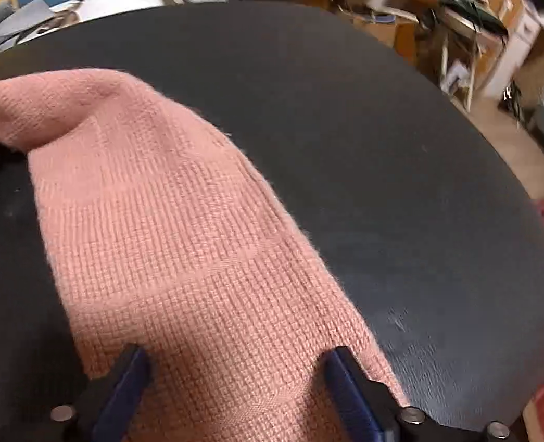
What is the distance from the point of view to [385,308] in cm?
15.1

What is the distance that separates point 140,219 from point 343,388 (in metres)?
0.111

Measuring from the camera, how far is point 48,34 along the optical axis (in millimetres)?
300

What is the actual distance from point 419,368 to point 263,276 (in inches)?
3.63

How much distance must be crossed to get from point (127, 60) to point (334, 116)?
196 millimetres

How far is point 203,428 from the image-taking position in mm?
93

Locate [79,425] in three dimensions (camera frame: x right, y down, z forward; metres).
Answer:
(-0.046, 0.048, 0.055)

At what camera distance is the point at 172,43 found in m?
0.279

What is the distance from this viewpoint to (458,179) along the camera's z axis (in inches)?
8.86

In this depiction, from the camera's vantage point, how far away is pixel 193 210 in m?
0.144

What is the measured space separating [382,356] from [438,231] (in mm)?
105

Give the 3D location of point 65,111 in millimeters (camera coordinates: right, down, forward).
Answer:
(-126, -74, 163)

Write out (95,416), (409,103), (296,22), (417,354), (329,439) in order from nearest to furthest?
1. (95,416)
2. (329,439)
3. (417,354)
4. (409,103)
5. (296,22)

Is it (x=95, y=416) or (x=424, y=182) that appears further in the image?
(x=424, y=182)

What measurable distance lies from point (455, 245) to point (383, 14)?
101.2cm

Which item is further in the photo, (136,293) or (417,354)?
(417,354)

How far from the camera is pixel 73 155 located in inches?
6.22

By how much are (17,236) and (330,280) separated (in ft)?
0.531

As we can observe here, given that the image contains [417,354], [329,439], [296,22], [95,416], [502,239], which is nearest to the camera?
[95,416]

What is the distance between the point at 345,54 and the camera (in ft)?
1.029

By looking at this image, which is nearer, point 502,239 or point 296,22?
point 502,239

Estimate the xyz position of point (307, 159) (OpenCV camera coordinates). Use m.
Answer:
(0.023, -0.039, 0.201)

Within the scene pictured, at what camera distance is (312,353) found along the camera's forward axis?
0.115 m
